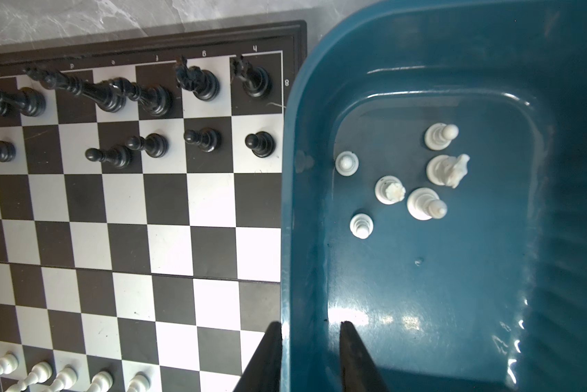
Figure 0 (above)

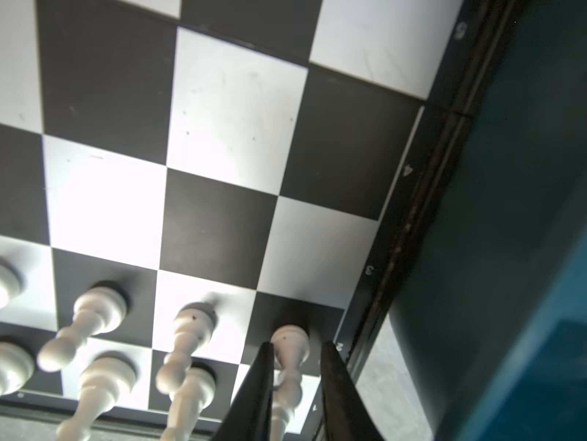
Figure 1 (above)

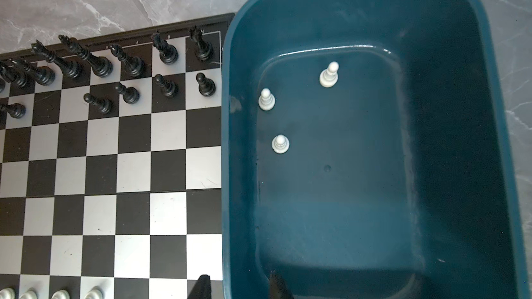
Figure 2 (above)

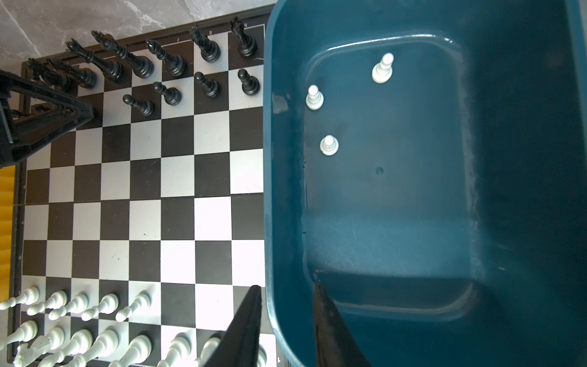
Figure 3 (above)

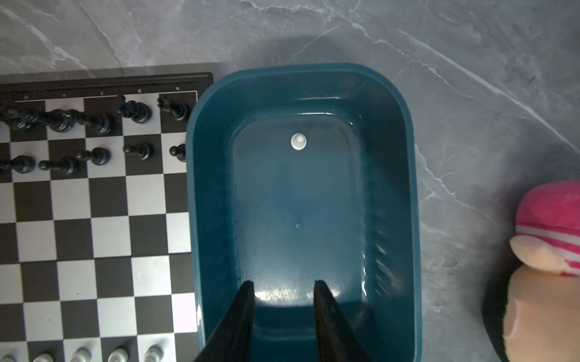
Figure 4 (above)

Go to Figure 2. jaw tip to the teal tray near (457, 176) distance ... 0.164 m
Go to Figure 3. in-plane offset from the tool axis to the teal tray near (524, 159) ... 0.148 m to the right, 0.040 m up
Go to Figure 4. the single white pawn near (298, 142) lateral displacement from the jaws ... 0.018 m to the right
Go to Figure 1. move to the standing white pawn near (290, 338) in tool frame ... 0.001 m to the left, 0.006 m up, 0.002 m forward
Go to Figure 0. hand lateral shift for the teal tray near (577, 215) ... 0.149 m to the right
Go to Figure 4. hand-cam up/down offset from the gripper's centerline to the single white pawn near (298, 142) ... 0.024 m up
